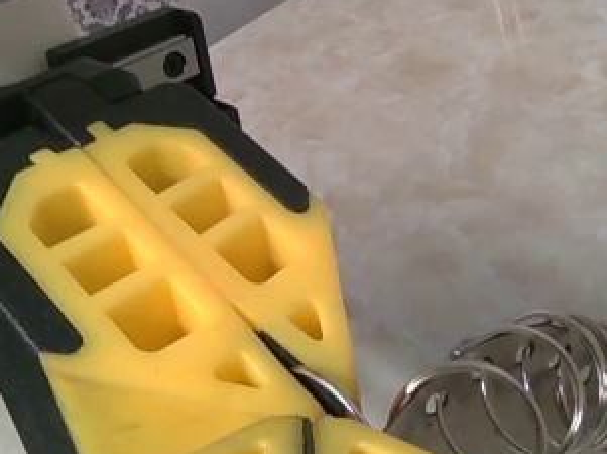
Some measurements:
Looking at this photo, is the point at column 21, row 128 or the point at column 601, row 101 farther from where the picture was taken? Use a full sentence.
Comparing the point at column 601, row 101 and the point at column 21, row 128, the more distant object is the point at column 601, row 101.
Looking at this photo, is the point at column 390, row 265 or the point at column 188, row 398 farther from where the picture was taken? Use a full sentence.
Comparing the point at column 188, row 398 and the point at column 390, row 265, the more distant object is the point at column 390, row 265.
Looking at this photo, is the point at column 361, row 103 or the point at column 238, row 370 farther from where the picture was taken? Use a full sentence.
Comparing the point at column 238, row 370 and the point at column 361, row 103, the more distant object is the point at column 361, row 103.
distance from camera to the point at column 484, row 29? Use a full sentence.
The camera is separated from the point at column 484, row 29 by 58.0 centimetres.
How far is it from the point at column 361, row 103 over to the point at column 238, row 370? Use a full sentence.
The distance separating the point at column 361, row 103 and the point at column 238, row 370 is roughly 46.8 centimetres.
